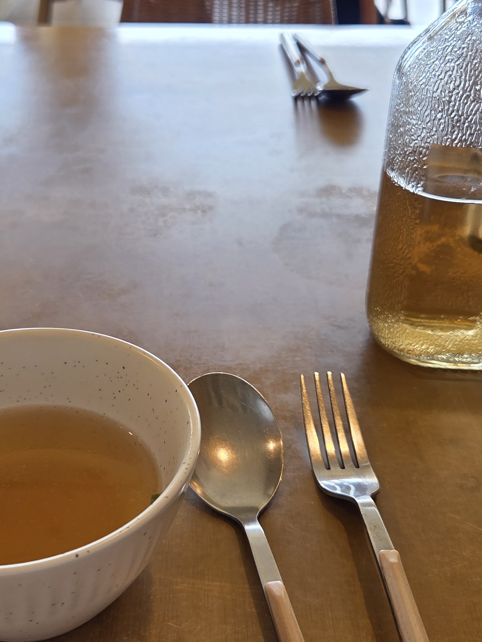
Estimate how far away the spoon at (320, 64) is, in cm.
74.8
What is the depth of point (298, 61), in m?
0.739
